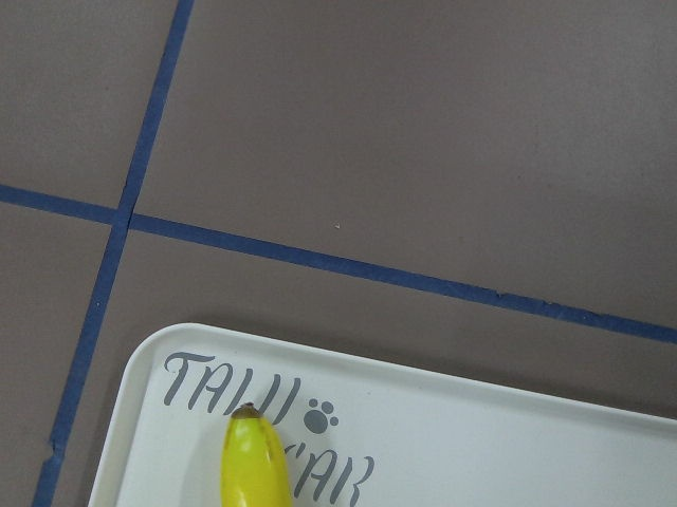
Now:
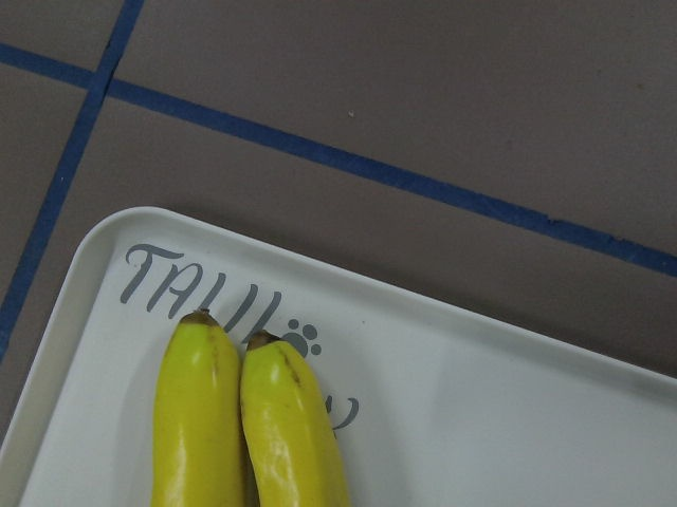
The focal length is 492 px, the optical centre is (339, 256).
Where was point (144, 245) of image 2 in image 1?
[179, 353]
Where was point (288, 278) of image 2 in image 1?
[304, 366]
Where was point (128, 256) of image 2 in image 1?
[166, 364]
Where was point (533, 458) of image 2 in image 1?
[510, 482]
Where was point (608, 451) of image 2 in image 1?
[563, 467]
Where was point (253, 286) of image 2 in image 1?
[276, 376]
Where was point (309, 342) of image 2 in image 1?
[328, 416]
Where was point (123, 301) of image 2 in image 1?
[166, 403]
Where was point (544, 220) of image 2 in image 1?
[494, 294]
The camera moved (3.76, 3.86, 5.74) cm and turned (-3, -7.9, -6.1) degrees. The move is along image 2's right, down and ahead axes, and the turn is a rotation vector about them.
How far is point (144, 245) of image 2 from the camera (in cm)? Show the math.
Same point in image 1: (179, 353)
Lens distortion: small
Without the rotation = (179, 353) rotated by (3, 7.9, 6.1) degrees = (245, 310)
Shift in x = 245 - 144 = 101 px
Pixels from centre = 245 - 339 = -94 px
Depth = (focal length · move right - pixels from centre · move ahead) / shift = (492 · 3.76 - (-94) · 5.74) / 101 = (1849.92 - (-539.56)) / 101 = 2389.48 / 101 = 23.7 cm
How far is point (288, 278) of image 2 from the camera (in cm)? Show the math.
Same point in image 1: (304, 366)
Lens distortion: small
Without the rotation = (304, 366) rotated by (3, 7.9, 6.1) degrees = (362, 338)
Shift in x = 362 - 288 = 74 px
Pixels from centre = 362 - 339 = 23 px
Depth = (focal length · move right - pixels from centre · move ahead) / shift = (492 · 3.76 - 23 · 5.74) / 74 = (1849.92 - 132.02) / 74 = 1717.9 / 74 = 23.2 cm
